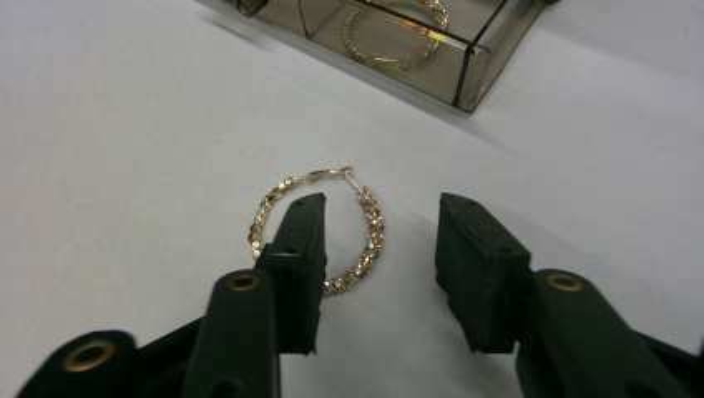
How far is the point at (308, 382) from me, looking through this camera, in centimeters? I'd say 10.0 centimeters.
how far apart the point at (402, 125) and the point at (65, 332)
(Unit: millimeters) Just about 131 millimeters.
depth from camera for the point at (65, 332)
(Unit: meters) That's 0.112 meters.
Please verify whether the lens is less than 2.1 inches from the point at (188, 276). no
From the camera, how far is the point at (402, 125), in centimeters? The point at (402, 125) sits about 13.5 centimeters away.
